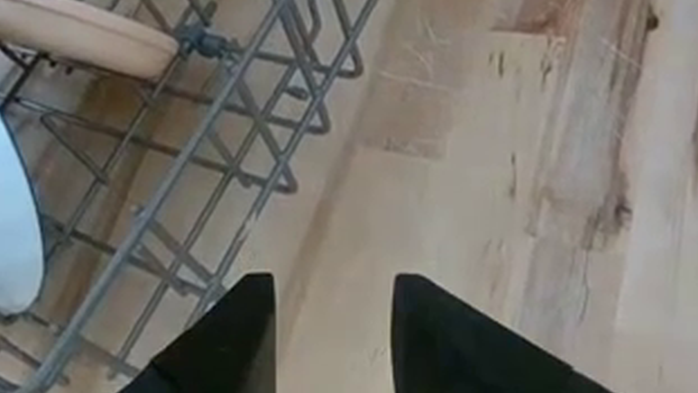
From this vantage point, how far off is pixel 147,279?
37.0 centimeters
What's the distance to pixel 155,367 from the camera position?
7.3 centimeters
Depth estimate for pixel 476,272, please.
34.2 centimeters
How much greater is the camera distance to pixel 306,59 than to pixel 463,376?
30.4 centimeters
